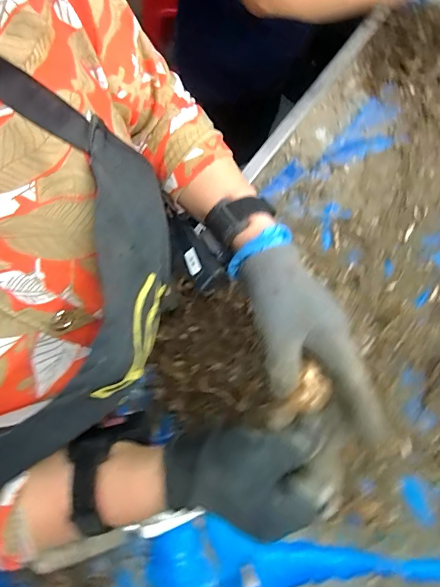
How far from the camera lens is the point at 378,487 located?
0.473 m

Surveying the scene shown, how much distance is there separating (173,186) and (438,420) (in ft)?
1.254

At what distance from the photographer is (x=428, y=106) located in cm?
58.3

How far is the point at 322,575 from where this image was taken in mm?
447

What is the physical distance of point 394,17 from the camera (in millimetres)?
614

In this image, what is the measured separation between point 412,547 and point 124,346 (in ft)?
1.183

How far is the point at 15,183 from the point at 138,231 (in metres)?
0.088

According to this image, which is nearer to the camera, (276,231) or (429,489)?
(276,231)

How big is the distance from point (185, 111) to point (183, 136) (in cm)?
2.5

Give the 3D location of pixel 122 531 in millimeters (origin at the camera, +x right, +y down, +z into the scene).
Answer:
(-95, 220, 445)

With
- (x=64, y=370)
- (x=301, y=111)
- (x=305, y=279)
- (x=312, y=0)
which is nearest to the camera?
(x=64, y=370)

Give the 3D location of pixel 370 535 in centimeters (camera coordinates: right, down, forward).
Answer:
(14.9, 22.9, 45.8)

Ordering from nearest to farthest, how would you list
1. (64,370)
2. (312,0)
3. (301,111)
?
(64,370), (312,0), (301,111)

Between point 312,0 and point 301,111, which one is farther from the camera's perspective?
point 301,111

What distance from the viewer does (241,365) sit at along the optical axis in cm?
46.7

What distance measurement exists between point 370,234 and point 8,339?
1.475 feet

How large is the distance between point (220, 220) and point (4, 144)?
0.194 meters

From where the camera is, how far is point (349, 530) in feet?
1.512

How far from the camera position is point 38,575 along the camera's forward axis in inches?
17.16

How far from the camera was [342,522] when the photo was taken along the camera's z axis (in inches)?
17.99

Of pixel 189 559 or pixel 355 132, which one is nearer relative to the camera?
pixel 189 559

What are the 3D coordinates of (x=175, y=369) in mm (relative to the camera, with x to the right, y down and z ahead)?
(-49, 75, 472)

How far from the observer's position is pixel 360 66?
622 mm
